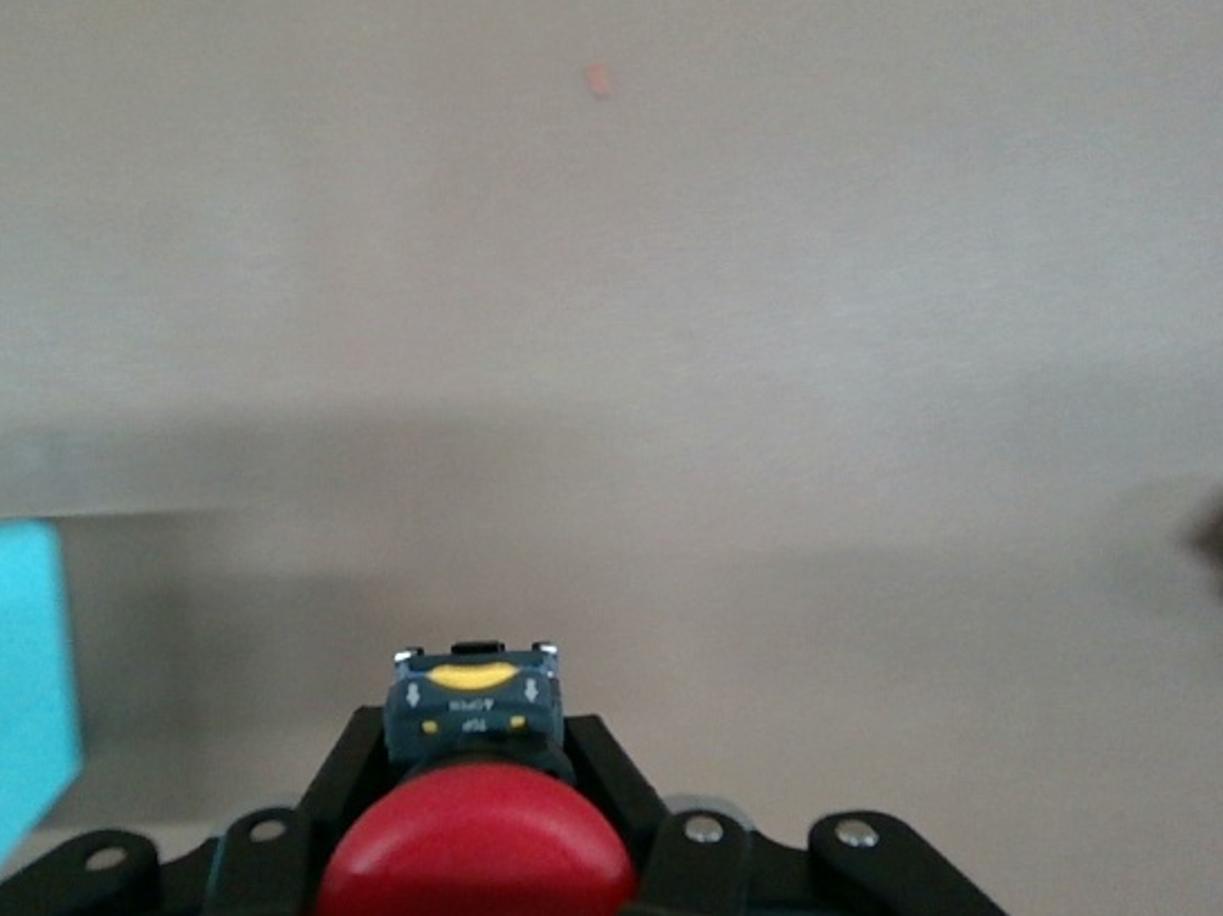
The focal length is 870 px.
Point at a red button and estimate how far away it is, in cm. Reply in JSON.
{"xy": [483, 860], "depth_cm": 10.1}
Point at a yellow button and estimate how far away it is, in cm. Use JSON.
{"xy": [458, 676], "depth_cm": 13.9}
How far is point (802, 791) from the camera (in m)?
0.304
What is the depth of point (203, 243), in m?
0.293
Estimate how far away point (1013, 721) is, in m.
0.302
